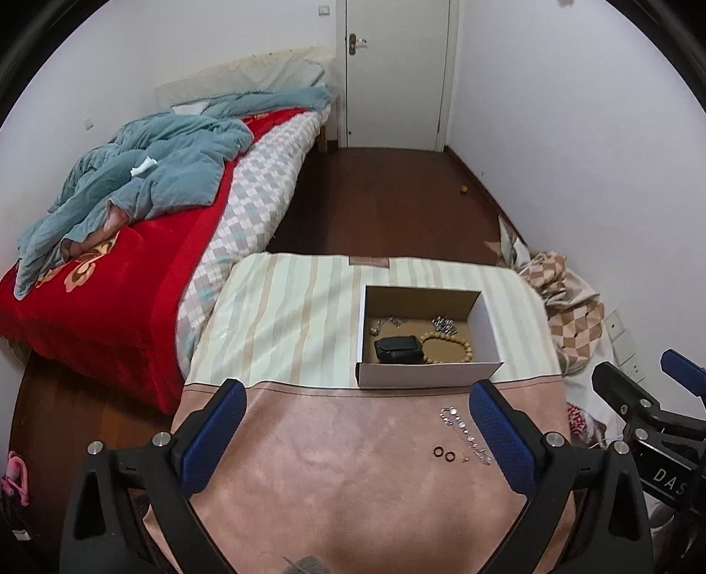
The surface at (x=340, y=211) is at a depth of 1453 mm.
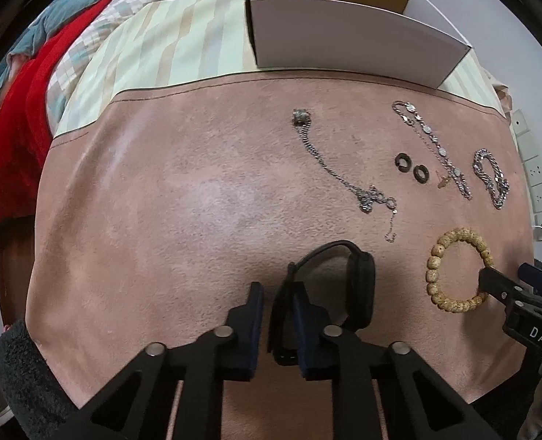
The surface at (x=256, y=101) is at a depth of 149 mm.
